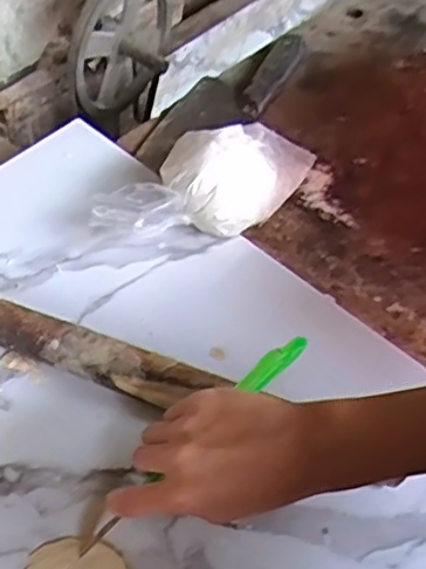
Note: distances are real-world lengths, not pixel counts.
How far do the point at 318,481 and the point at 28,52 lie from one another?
0.82m

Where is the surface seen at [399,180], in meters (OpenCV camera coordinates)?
(0.165, -0.088, 0.685)

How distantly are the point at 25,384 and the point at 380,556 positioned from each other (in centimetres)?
27.1

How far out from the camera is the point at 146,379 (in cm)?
46.6

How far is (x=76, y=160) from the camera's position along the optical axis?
64.2 cm

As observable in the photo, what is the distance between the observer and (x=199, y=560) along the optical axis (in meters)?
0.42

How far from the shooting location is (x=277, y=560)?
0.43 metres

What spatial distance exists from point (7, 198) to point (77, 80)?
393 mm

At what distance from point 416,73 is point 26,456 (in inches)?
22.50

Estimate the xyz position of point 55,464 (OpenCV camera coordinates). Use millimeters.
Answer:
(-109, 125, 452)

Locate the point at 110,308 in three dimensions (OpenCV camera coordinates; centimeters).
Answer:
(-8.3, 2.0, 55.1)

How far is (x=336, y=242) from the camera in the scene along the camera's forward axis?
630 millimetres

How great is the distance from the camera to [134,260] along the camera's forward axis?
58.0 cm

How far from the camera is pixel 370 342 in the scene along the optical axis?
560mm

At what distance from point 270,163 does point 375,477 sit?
0.32 meters

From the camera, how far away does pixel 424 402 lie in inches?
14.38

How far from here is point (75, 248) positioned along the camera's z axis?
1.874 feet
